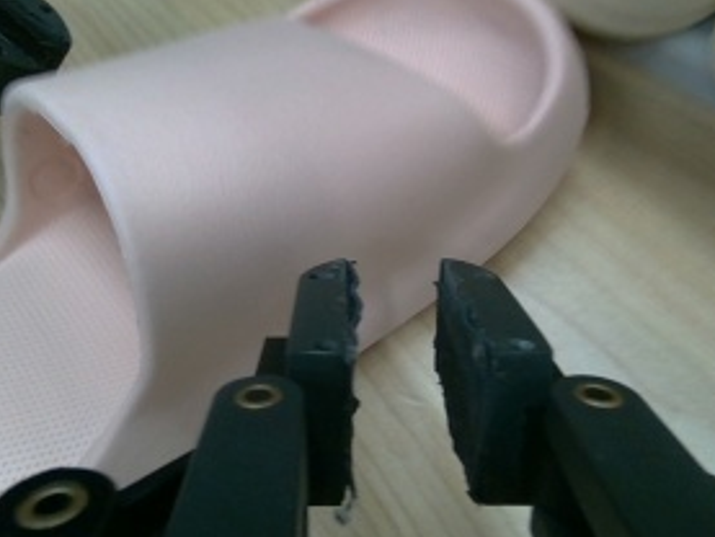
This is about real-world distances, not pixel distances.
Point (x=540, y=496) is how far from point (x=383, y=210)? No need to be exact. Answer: 6 centimetres
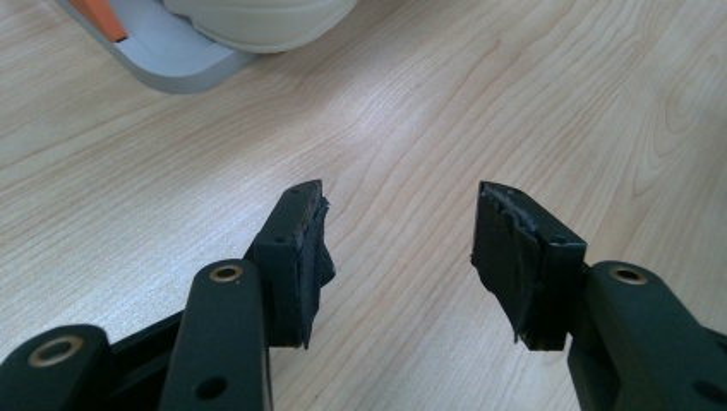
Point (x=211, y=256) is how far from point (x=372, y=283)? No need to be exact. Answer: 7 centimetres
